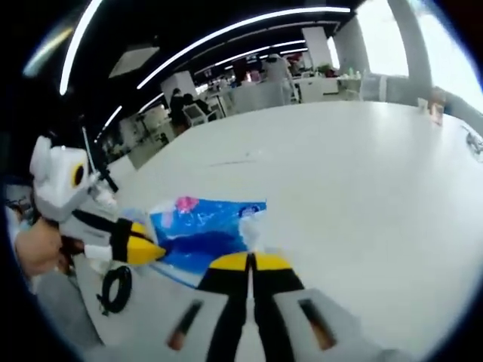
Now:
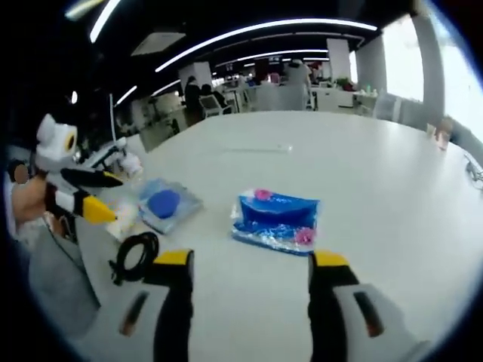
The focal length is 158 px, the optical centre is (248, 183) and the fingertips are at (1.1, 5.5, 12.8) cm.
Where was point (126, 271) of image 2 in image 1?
[110, 303]
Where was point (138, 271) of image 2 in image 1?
[117, 303]
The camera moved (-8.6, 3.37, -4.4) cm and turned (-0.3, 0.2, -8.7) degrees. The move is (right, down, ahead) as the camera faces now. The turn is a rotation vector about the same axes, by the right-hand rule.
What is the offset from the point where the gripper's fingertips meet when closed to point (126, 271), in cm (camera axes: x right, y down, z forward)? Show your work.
In image 1: (110, 303)
Lens distortion: too large to triangulate
Depth ≈ 18.3 cm
Right of the camera ≈ -21.6 cm
Down from the camera ≈ 15.6 cm
From the fingertips = (right, down, depth) − fingertips = (-21.6, 15.6, 18.3) − (1.1, 5.5, 12.8) = (-22.7, 10.1, 5.5) cm
Between the fingers? no
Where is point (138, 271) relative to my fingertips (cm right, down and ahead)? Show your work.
In image 1: (117, 303)
Lens distortion: too large to triangulate
Depth ≈ 18.8 cm
Right of the camera ≈ -18.7 cm
Down from the camera ≈ 14.9 cm
From the fingertips = (right, down, depth) − fingertips = (-18.7, 14.9, 18.8) − (1.1, 5.5, 12.8) = (-19.8, 9.4, 6.0) cm
Between the fingers? no
